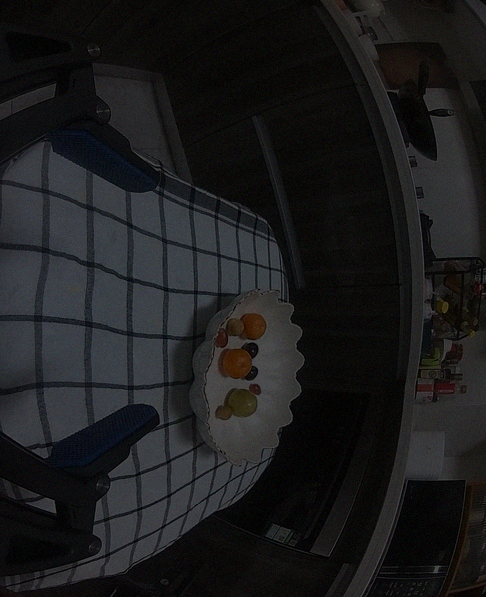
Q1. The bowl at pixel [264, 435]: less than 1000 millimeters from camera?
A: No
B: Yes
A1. B: Yes

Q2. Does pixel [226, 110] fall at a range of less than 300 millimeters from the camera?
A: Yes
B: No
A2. B: No

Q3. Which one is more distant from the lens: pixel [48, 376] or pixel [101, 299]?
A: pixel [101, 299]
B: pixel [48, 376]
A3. A: pixel [101, 299]

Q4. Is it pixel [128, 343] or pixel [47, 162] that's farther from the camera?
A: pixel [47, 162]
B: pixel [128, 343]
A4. B: pixel [128, 343]

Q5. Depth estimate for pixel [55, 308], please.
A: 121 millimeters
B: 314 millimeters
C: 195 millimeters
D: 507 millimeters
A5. C: 195 millimeters

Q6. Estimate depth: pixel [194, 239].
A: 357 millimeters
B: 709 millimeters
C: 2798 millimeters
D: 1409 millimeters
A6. A: 357 millimeters

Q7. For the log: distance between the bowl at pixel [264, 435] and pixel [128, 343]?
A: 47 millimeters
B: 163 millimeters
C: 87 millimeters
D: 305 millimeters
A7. D: 305 millimeters

